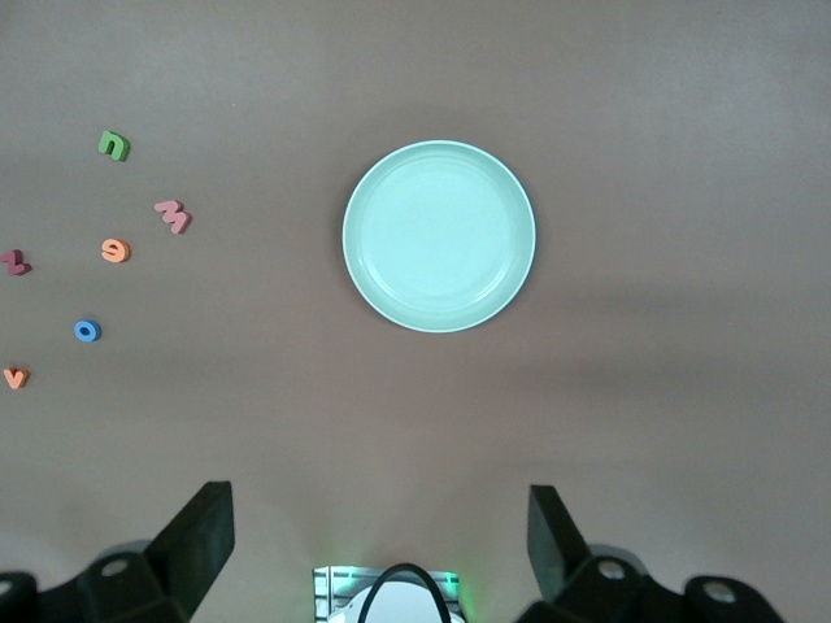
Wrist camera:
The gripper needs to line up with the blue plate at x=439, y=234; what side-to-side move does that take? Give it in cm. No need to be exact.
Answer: 4 cm to the right.
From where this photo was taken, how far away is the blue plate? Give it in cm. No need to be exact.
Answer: 54 cm.
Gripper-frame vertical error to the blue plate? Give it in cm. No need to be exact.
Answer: 10 cm up.
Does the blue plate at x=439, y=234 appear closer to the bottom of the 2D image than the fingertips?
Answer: No.
